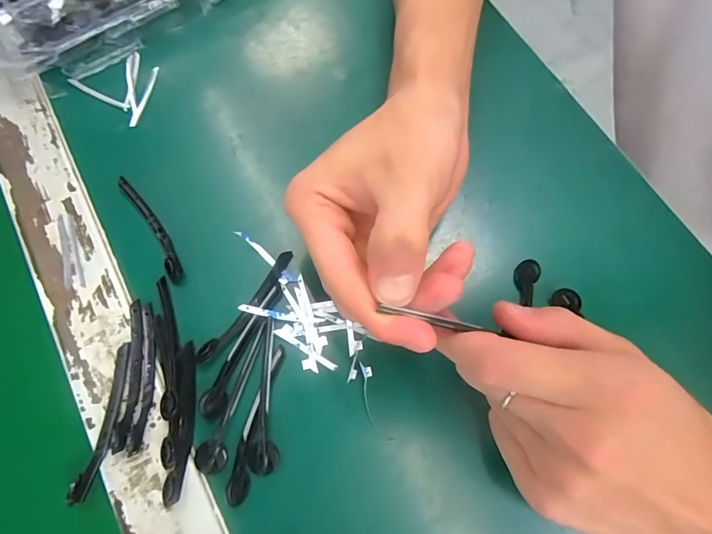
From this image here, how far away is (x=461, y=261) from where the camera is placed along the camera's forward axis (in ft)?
0.57

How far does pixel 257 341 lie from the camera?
0.22 m

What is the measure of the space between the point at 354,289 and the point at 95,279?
15.3cm

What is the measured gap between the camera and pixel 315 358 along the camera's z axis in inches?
8.70

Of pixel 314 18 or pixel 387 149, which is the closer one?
pixel 387 149

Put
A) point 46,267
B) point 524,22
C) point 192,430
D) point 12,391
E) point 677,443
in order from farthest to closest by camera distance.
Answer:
point 524,22 > point 12,391 > point 46,267 > point 192,430 > point 677,443

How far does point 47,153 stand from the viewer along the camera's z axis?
0.26m

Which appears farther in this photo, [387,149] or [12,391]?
[12,391]

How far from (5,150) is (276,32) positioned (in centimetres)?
19.5

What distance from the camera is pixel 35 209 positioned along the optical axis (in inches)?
9.60

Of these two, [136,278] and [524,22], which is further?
[524,22]

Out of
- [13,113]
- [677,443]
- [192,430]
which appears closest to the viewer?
[677,443]

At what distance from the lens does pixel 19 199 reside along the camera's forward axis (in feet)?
0.80

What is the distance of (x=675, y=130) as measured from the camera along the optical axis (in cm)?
28.4

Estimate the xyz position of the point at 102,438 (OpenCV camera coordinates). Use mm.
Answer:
(-120, 81, 202)

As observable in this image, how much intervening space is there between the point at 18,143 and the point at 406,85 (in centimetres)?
23.4

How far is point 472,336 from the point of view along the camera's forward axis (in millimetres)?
165

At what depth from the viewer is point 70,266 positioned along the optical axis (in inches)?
9.21

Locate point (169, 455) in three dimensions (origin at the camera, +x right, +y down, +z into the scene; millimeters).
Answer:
(-86, 87, 198)

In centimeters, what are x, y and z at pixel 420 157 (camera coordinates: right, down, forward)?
(2.6, -4.5, 17.3)

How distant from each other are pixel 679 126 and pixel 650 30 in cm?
6.4

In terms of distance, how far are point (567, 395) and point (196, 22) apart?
0.32 metres

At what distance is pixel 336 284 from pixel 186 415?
4.17 inches
